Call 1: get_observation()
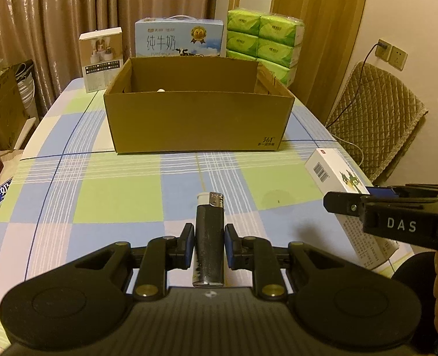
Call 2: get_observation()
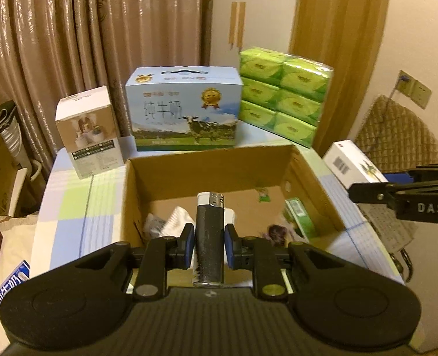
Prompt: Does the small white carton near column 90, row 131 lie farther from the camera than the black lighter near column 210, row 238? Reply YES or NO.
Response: YES

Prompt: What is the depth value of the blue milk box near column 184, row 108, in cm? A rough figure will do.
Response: roughly 49 cm

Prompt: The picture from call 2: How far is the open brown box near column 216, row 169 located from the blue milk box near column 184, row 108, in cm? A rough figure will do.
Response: roughly 18 cm

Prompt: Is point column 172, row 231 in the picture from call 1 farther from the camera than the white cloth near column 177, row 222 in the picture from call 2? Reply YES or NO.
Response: NO

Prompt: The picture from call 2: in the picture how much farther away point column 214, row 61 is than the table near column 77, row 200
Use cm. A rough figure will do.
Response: roughly 76 cm

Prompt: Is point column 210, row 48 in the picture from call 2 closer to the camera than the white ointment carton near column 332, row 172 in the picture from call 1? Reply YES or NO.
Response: NO

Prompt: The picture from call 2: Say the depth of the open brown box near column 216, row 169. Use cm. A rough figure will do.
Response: roughly 43 cm

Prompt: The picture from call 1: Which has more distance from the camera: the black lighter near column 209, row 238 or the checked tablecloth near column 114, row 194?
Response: the checked tablecloth

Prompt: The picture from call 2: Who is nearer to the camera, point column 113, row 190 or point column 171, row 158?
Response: point column 171, row 158

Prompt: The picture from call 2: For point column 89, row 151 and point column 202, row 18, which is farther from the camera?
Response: point column 202, row 18

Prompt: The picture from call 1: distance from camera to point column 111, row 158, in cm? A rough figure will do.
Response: roughly 38 cm

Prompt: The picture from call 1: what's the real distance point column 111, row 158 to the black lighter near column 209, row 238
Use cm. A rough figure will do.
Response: roughly 32 cm

